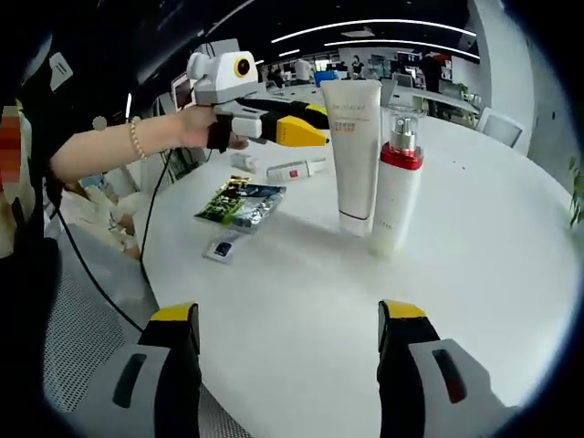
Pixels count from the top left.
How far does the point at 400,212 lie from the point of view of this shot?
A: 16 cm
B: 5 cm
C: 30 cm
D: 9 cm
A
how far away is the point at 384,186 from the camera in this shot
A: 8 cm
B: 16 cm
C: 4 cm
B
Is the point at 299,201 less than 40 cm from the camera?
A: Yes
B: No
A
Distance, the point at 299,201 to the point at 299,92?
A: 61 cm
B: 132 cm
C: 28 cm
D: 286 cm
D
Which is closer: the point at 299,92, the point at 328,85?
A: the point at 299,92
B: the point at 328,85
B
